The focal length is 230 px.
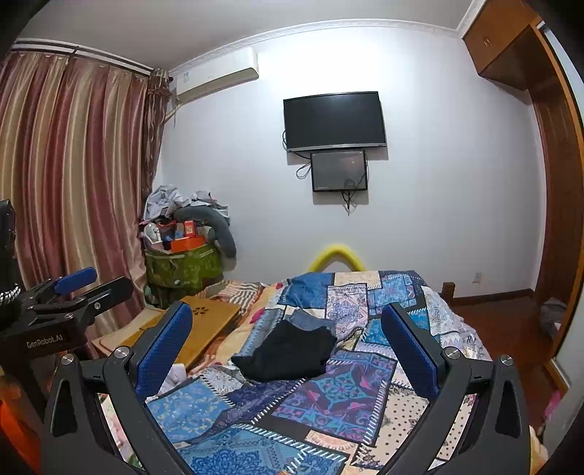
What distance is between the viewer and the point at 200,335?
0.753 meters

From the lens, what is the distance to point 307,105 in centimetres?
146.1

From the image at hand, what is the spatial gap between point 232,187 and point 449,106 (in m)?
1.963

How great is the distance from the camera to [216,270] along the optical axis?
1869 millimetres

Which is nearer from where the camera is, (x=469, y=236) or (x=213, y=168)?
(x=469, y=236)

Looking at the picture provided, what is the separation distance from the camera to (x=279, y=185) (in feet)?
5.655

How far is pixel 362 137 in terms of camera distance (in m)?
1.406

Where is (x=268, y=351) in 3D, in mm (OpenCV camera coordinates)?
(-47, 310, 591)

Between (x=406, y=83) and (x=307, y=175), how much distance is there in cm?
114.8

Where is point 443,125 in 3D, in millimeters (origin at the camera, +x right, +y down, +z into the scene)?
(1214, -898, 1237)

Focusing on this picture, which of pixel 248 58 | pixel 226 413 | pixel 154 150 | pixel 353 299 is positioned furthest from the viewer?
pixel 154 150

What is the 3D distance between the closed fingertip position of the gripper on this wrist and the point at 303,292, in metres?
0.822

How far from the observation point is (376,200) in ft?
5.055

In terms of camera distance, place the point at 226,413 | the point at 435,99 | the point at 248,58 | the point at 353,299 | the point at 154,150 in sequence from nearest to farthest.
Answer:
1. the point at 226,413
2. the point at 353,299
3. the point at 435,99
4. the point at 248,58
5. the point at 154,150

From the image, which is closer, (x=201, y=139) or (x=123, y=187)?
(x=123, y=187)

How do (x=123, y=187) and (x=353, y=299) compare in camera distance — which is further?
(x=123, y=187)

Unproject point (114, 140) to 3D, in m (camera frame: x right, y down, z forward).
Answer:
(-1.423, -0.852, 1.326)

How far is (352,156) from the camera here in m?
1.451

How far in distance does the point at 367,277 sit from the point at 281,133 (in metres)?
1.279

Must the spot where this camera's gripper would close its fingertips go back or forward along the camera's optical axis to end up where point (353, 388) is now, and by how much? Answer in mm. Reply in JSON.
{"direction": "forward", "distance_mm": 276}

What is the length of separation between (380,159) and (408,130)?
1.129 ft

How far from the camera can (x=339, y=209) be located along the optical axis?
1635 millimetres

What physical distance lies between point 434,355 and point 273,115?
1.874 metres

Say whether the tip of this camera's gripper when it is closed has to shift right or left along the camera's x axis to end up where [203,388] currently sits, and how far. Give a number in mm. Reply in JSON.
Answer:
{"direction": "left", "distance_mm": 219}

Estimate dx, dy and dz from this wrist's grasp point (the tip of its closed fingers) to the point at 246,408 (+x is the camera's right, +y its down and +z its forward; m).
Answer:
(-0.088, 0.330, 0.268)

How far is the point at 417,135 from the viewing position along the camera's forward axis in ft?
4.358

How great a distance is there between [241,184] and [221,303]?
1.108m
